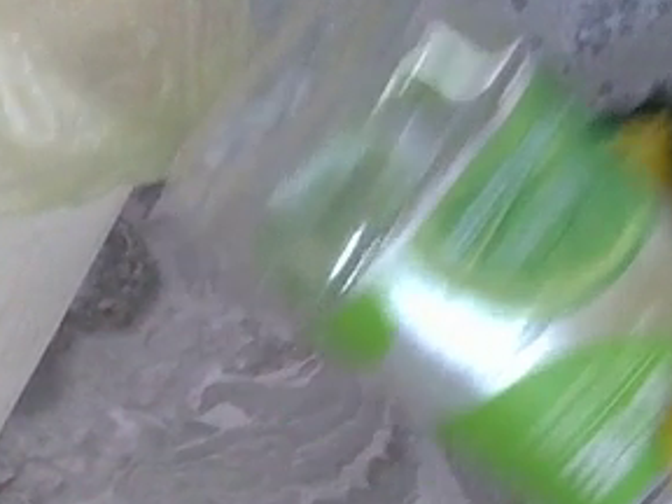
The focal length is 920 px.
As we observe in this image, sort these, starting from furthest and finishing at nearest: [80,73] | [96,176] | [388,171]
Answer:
[96,176], [80,73], [388,171]

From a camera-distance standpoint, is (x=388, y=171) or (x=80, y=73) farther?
(x=80, y=73)

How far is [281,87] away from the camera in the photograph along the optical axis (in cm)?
14.7

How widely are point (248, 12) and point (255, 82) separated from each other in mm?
120

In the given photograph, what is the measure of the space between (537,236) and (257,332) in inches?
19.05

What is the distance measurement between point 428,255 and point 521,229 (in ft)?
0.051

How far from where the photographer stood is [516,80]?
14.9cm

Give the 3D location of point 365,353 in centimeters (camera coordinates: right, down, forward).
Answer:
(0.5, 1.7, 15.5)

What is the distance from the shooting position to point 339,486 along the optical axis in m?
0.556

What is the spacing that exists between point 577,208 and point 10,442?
1.265ft

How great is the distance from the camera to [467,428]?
0.543 feet

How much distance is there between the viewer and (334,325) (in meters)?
0.152

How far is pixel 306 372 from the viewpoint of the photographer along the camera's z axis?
61.8 centimetres

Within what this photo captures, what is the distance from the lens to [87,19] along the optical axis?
0.706ft

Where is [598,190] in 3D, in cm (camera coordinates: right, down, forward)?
(4.1, -1.0, 15.6)

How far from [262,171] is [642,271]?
0.066 metres

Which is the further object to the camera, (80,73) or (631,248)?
(80,73)

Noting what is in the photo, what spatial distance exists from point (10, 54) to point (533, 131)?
0.118 meters

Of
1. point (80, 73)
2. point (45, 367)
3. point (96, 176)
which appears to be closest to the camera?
point (80, 73)

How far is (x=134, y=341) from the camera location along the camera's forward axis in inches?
21.98

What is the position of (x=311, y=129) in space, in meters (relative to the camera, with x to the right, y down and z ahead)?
(-0.004, -0.019, 0.144)

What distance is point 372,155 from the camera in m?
0.144

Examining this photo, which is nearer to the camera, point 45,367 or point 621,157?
point 621,157
